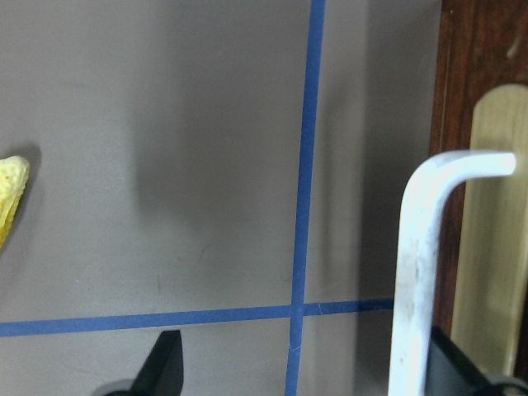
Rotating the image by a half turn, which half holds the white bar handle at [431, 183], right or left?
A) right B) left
B)
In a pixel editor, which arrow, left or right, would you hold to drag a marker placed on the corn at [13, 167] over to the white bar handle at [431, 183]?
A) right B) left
A)
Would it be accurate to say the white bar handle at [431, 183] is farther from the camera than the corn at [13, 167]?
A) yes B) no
B)
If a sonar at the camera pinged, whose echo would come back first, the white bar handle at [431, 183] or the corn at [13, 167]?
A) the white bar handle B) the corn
A)
